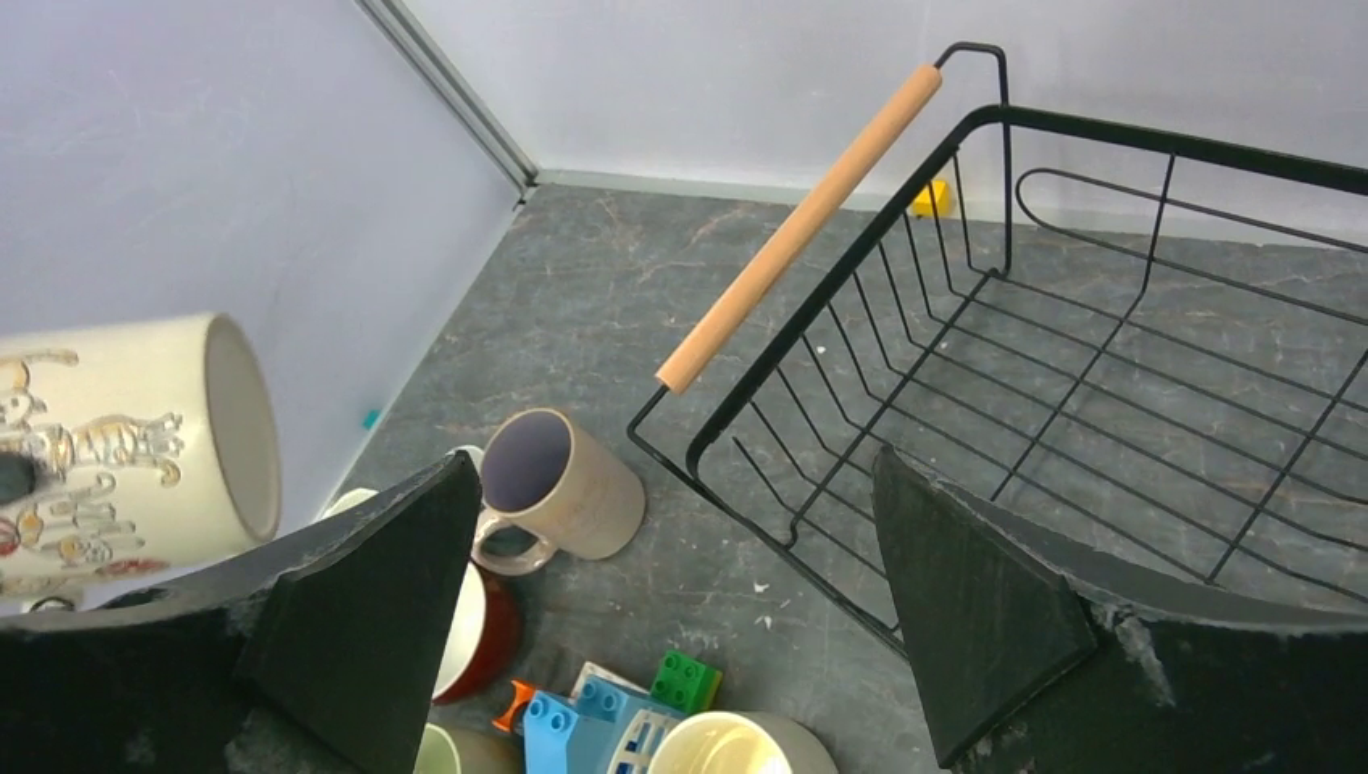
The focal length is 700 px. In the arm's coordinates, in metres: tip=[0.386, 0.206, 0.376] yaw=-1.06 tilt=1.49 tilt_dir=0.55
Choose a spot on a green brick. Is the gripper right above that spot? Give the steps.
Green brick: pixel (686, 681)
Spot straight below the gripper: (922, 720)
Error right in the image ≈ -0.141 m
Error up in the image ≈ 0.027 m
Image right, in the arm's axes = (cos(yaw), sin(yaw)) = (cos(-1.06), sin(-1.06)) = (0.489, -0.872)
Image up, in the arm's axes = (-sin(yaw), cos(yaw)) = (0.872, 0.489)
Move = error right × image right + error up × image up = -0.141 × (0.489, -0.872) + 0.027 × (0.872, 0.489) = (-0.045, 0.136) m
New position = tip + move = (0.386, 0.206) + (-0.045, 0.136) = (0.341, 0.342) m
Length of the move = √((-0.045)² + 0.136²) = 0.143 m
Lined up (within 0.02 m)? 0.143 ≥ 0.02, so no
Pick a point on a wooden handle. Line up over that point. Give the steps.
Wooden handle: pixel (810, 216)
Spot straight below the gripper: (922, 720)
Error right in the image ≈ 0.012 m, ignoring height (the point only appears left of the landing spot because of the viewpoint)
Error up in the image ≈ 0.232 m
Image right, in the arm's axes = (cos(yaw), sin(yaw)) = (cos(-1.06), sin(-1.06)) = (0.489, -0.872)
Image up, in the arm's axes = (-sin(yaw), cos(yaw)) = (0.872, 0.489)
Move = error right × image right + error up × image up = 0.012 × (0.489, -0.872) + 0.232 × (0.872, 0.489) = (0.208, 0.103) m
New position = tip + move = (0.386, 0.206) + (0.208, 0.103) = (0.594, 0.309) m
Length of the move = √(0.208² + 0.103²) = 0.232 m
Lined up to begin with (within 0.02 m)? 0.232 ≥ 0.02, so no
